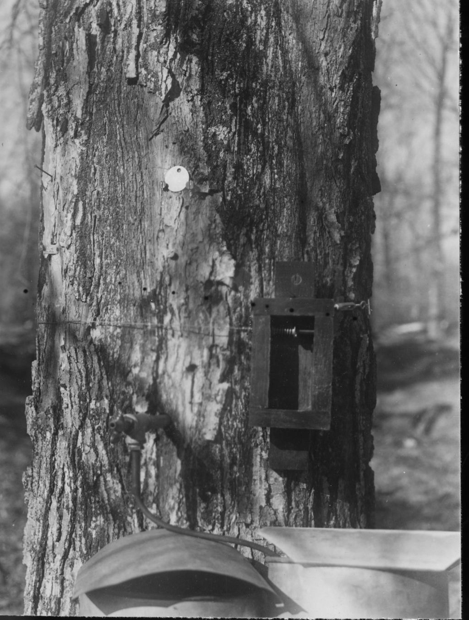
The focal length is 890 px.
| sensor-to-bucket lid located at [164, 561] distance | 1.27 m |
